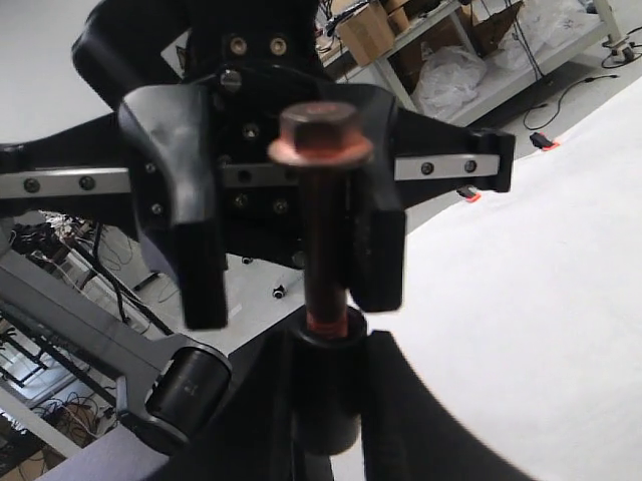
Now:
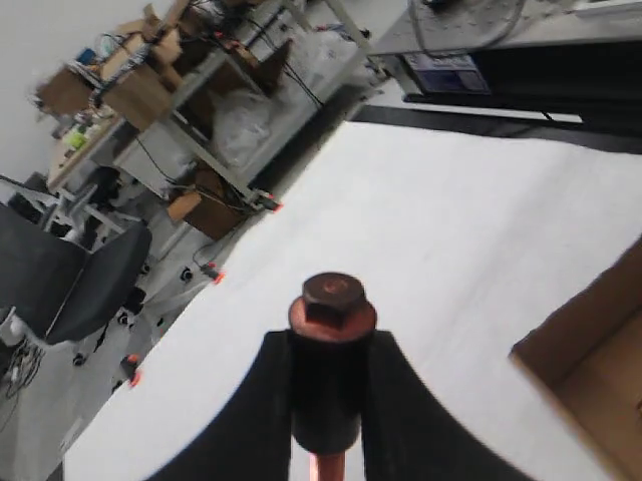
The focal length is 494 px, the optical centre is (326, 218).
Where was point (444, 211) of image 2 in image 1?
out of view
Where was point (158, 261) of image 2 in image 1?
hidden
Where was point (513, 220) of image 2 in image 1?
out of view
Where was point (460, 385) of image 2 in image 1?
out of view
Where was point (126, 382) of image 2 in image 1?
hidden
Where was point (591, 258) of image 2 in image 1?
out of view
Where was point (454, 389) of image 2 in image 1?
out of view
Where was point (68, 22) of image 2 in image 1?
out of view
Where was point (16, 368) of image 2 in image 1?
hidden
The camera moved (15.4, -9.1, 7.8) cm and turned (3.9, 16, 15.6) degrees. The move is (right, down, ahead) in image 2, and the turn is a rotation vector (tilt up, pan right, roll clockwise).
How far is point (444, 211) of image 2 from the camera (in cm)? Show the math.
Same point in image 1: out of view, so can't triangulate
Depth by eye ~ 42.4 cm
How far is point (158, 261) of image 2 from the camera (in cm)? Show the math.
Same point in image 1: hidden, so can't triangulate
Depth by eye ~ 296.4 cm
